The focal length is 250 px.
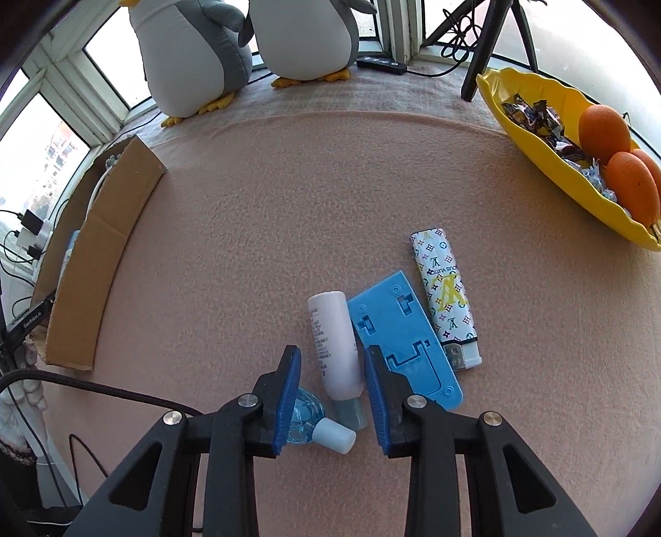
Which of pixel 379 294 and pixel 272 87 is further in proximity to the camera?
pixel 272 87

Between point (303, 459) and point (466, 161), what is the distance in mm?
237

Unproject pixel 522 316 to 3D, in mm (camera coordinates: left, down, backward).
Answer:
(-116, 17, -122)

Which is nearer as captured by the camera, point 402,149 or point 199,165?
point 402,149

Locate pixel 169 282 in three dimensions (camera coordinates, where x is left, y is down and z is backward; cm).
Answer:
(13.2, -0.4, -17.8)

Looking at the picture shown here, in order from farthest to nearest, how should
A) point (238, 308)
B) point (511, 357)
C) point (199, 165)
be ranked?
point (199, 165)
point (238, 308)
point (511, 357)

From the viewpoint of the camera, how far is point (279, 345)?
0.478ft

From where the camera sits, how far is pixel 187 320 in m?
0.16

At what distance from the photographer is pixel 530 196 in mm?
145

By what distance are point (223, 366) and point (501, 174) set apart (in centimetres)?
24.8

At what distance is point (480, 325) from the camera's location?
0.417ft

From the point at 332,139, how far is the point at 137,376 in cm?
26.2

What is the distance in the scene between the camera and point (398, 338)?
12.4 cm

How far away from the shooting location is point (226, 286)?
165mm

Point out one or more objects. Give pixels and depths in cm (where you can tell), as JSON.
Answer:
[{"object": "blue plastic plate", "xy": [405, 339], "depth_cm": 12.2}, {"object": "small clear blue bottle", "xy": [306, 417]}, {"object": "patterned lighter", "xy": [446, 293], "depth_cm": 12.7}, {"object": "white tube", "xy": [335, 343], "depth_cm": 11.7}]

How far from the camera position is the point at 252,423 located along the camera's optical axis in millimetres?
70

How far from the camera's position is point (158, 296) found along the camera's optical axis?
17.6cm

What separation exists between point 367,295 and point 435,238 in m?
0.05
